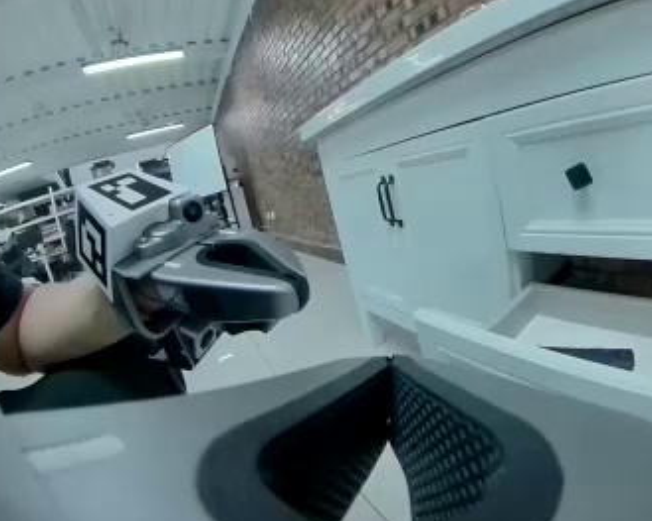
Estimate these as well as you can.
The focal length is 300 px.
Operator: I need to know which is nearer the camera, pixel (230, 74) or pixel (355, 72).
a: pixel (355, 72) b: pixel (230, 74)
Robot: a
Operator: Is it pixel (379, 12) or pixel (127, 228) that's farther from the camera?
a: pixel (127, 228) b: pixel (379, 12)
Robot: b
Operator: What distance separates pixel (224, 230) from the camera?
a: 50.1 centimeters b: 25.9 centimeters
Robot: b
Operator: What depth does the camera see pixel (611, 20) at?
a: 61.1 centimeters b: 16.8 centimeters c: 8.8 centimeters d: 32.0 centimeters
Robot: b
